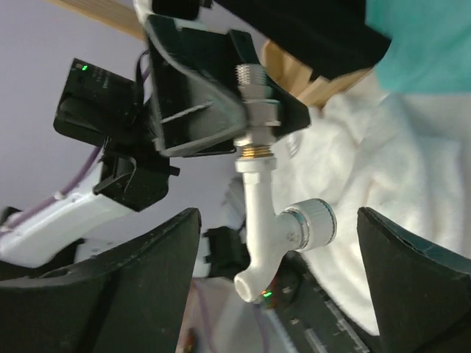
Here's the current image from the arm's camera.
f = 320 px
**Question:** How much further along its pointing direction must the tool tip go to reach the level of the white towel near column 363, row 165? In inches, please. Format: JSON
**Answer:** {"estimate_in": 6}

**Question:** Find the depth of the silver threaded fitting near column 251, row 71. In inches, please. Format: JSON
**Answer:** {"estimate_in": 9}

**Question:** hmm, the white towel near column 363, row 165... left of my hand or right? Format: JSON
**Answer:** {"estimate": "right"}

**Question:** tool tip to the white plastic spout near column 301, row 229, distance please
In inches, please. Format: JSON
**Answer:** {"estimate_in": 3}

